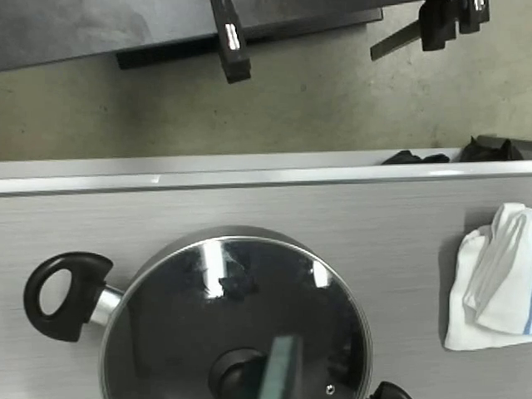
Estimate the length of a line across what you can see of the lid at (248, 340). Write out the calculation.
Physical size ≈ 23.6 cm
Endpoints: (107, 334), (366, 345)
Size in the image = √((366 − 107)² + (345 − 334)²) = 259 px
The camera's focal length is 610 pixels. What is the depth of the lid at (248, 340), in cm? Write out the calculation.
Depth = focal length × physical size / size in the image = 610 × 23.6 / 259 = 55.6 cm
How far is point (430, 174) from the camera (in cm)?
68.0
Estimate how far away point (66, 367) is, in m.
0.648
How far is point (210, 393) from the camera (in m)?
0.580
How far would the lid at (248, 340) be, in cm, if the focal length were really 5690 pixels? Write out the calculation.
Depth = focal length × physical size / size in the image = 5690 × 23.6 / 259 = 518.5 cm
